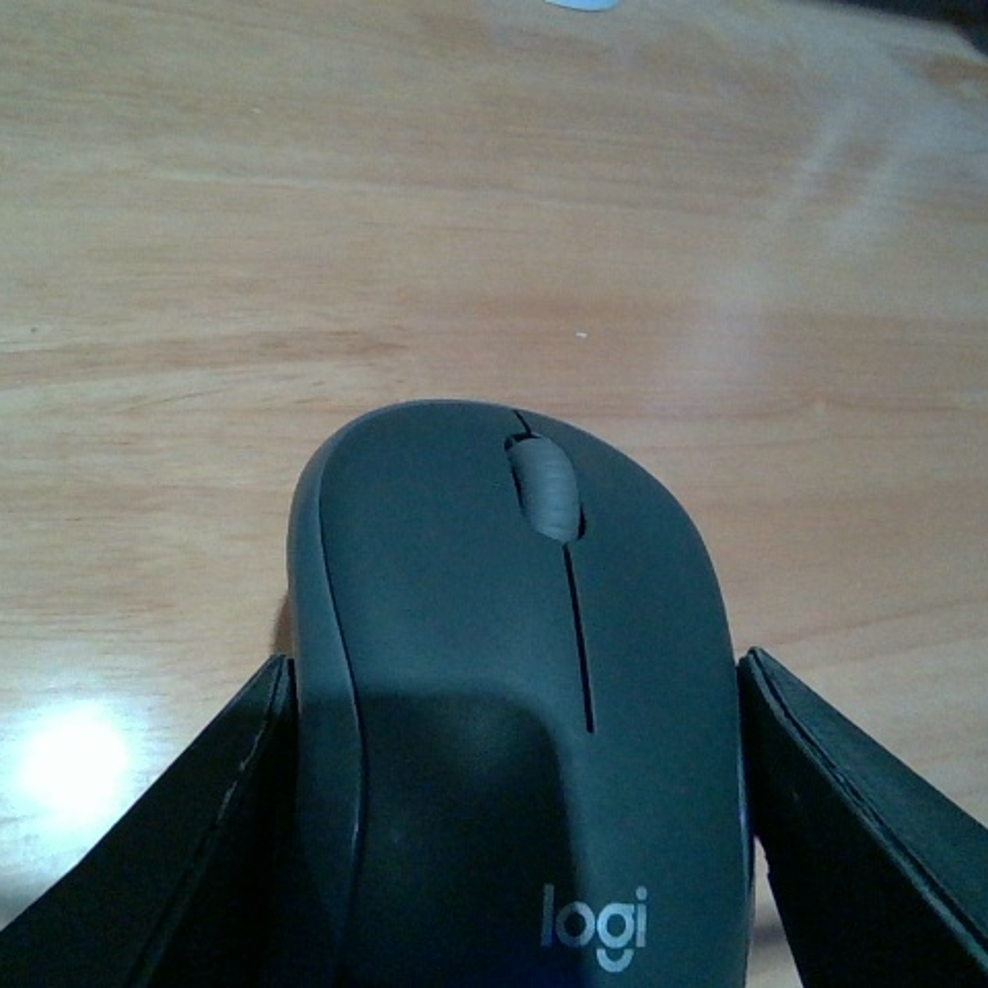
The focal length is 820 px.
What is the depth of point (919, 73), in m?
0.413
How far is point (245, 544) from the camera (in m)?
0.161
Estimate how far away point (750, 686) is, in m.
0.097
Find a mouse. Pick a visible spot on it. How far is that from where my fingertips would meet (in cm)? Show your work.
Where the fingertips would meet: pixel (505, 687), depth ≈ 10.0 cm
Mouse: pixel (519, 793), depth ≈ 7.8 cm
Ahead = object depth − fingertip depth = 7.8 − 10.0 = -2.2 cm
Right of the fingertips ≈ 0.0 cm
Down from the fingertips ≈ 0.5 cm
Distance = √(ahead² + right² + down²) = √((-2.2)² + 0.0² + 0.5²) = 2.3 cm
